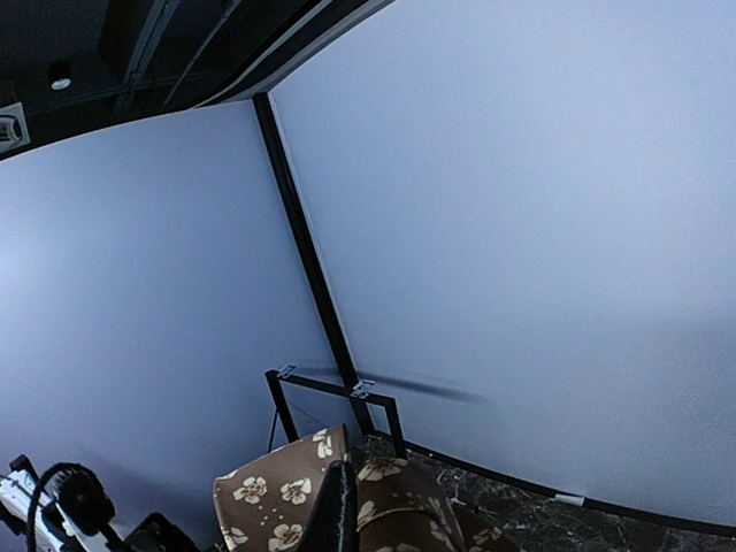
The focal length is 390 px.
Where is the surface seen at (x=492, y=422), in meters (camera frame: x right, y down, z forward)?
(0.272, 0.292, 0.722)

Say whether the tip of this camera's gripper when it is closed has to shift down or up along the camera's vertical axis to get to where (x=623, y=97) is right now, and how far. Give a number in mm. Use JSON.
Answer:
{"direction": "up", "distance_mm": 271}

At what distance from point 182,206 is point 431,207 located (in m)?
0.509

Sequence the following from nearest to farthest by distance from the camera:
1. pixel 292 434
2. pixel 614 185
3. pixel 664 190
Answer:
1. pixel 664 190
2. pixel 614 185
3. pixel 292 434

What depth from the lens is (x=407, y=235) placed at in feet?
2.376

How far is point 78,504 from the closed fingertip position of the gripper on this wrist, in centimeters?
27.4

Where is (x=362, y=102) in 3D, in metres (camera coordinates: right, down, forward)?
(0.011, -0.323, 0.685)

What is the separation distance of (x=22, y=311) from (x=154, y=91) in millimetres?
3506

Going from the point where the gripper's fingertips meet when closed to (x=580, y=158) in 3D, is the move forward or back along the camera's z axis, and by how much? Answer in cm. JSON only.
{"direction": "forward", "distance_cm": 35.1}

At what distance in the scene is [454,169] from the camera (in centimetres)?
59.9

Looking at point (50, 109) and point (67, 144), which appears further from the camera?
point (50, 109)

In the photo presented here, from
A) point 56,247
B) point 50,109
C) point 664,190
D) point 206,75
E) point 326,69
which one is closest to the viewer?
point 664,190

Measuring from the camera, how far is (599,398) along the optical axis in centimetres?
52.9

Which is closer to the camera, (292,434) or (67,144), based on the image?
(67,144)

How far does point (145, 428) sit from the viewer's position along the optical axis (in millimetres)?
698

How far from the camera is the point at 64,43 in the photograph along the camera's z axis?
2.267m

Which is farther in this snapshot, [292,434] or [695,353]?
[292,434]

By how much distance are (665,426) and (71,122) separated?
417.2 centimetres

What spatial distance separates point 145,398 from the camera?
70.6 centimetres

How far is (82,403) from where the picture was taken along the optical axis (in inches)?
24.20

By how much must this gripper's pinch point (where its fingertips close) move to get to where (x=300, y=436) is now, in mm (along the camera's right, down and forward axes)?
(-136, 332, 798)

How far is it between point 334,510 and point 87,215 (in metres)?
0.783

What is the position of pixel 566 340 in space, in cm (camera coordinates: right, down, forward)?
(32.6, 10.0, 55.0)

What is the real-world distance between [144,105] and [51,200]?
130.23 inches

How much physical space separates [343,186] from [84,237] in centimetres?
53.8

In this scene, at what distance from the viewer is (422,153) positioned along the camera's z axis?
63.4 cm

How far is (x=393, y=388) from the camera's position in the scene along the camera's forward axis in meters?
0.928
